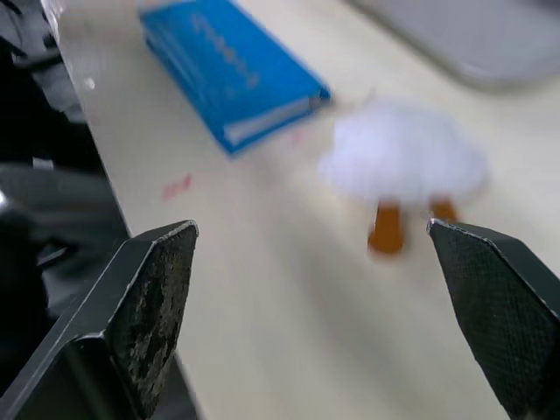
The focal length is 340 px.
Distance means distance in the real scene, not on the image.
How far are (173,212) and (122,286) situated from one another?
15.4cm

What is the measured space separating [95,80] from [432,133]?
0.861 feet

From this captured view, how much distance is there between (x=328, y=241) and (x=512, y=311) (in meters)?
0.128

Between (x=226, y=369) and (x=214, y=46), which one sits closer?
(x=226, y=369)

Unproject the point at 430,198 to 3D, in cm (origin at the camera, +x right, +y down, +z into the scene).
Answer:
(8.1, -0.5, 18.2)

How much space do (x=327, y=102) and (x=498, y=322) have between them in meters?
0.209

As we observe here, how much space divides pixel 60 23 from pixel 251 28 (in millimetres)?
201

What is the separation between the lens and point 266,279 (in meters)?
0.184

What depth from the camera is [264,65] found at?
260mm

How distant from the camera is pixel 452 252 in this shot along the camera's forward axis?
0.293ft

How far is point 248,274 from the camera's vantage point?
0.186m

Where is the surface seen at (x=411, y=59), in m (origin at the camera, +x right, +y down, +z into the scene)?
(0.106, -0.120, 0.274)

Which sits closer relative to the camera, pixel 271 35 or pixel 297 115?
pixel 297 115

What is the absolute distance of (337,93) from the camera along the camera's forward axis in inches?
10.19

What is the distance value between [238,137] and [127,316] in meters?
0.186

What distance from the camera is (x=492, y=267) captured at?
72 mm

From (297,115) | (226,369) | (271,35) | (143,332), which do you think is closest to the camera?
(143,332)

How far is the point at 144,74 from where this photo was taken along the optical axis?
284mm

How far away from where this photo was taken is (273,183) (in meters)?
0.217

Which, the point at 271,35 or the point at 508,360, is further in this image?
the point at 271,35

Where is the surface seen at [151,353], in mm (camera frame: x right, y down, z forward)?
(-25, 29, 67)

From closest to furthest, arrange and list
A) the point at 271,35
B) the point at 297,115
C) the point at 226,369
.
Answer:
the point at 226,369, the point at 297,115, the point at 271,35

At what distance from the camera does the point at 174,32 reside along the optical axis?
0.942 ft
